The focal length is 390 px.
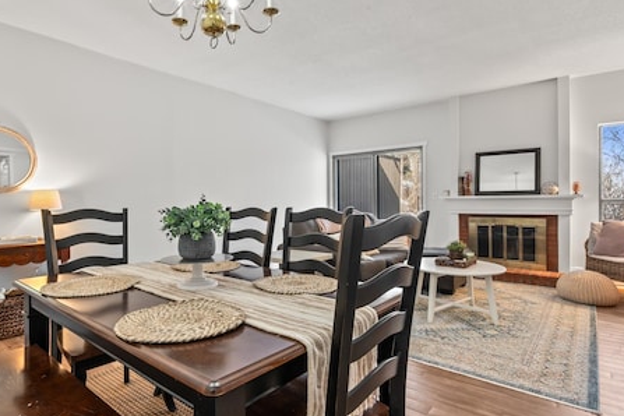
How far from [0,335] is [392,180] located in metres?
5.76

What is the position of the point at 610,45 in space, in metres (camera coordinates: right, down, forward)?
(2.97, -1.63, 4.10)

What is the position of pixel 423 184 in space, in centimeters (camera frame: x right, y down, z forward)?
(176, -37, 633)

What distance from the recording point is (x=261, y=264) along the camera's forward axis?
2271 mm

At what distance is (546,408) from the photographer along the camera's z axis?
7.00ft

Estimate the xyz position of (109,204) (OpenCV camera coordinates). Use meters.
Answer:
(-2.14, -0.04, 3.91)

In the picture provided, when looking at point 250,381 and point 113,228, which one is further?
point 113,228

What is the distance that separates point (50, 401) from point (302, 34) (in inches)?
130

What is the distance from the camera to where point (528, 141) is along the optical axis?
18.0ft

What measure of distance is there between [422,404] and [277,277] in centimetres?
117

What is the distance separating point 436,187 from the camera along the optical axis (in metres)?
6.22

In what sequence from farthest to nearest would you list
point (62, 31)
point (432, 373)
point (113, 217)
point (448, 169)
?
point (448, 169) → point (62, 31) → point (432, 373) → point (113, 217)

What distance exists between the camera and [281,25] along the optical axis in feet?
11.0

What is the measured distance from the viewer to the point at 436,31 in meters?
3.57

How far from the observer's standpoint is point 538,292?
15.1 feet

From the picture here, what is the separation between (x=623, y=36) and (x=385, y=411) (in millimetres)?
4410

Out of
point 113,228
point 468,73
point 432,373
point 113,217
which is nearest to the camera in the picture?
point 113,217

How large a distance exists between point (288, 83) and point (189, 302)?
4.15 meters

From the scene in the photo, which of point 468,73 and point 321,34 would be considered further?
point 468,73

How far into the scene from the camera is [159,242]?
437 centimetres

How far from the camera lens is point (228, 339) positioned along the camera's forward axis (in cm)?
100

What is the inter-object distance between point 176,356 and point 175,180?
3.97 metres

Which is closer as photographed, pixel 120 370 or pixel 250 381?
pixel 250 381
